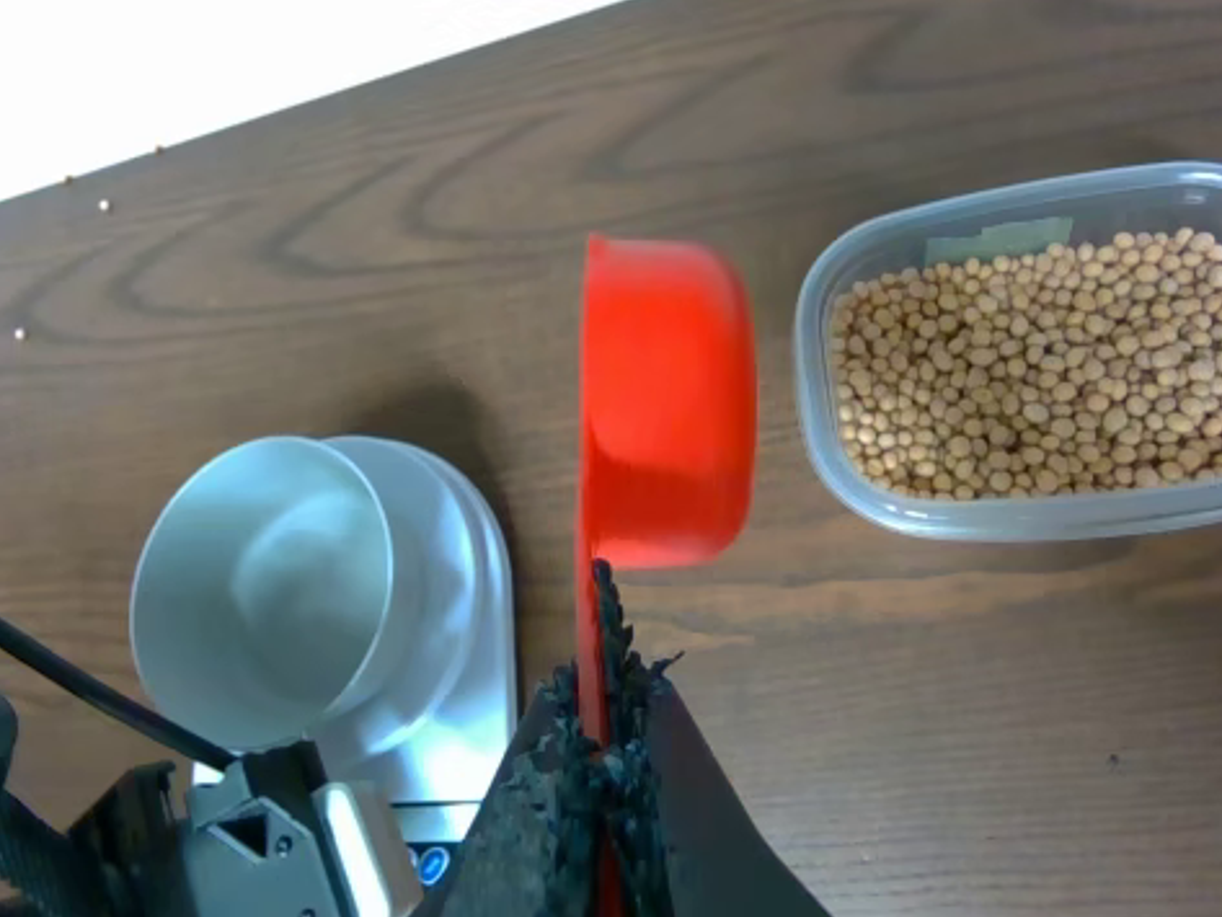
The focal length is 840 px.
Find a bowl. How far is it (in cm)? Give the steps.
Position in the image: (1212, 197)
Endpoints: (1054, 178), (1109, 535)
Size in pixels = √((1109 − 1054)² + (535 − 178)²) = 361 px
Actual size ≈ 12.1 cm
Distance from the camera = focal length × actual size / size in pixels = 840 × 12.1 / 361 = 28.2 cm
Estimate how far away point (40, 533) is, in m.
0.478
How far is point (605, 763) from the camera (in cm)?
7.3
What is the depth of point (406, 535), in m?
0.331
